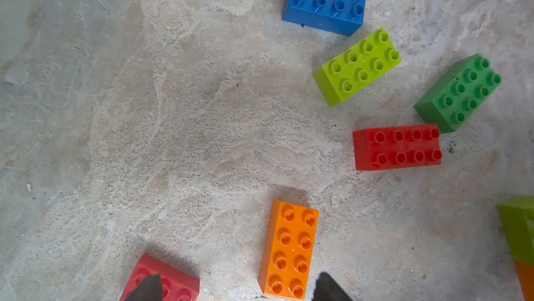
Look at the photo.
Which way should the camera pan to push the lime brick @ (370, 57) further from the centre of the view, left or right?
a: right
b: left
b

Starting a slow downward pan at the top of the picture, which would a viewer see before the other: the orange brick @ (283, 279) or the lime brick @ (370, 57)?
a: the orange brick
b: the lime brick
b

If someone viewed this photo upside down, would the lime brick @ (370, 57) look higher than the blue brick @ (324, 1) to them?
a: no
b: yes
b

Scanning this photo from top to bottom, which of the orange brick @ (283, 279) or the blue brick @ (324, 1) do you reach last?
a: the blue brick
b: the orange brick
b

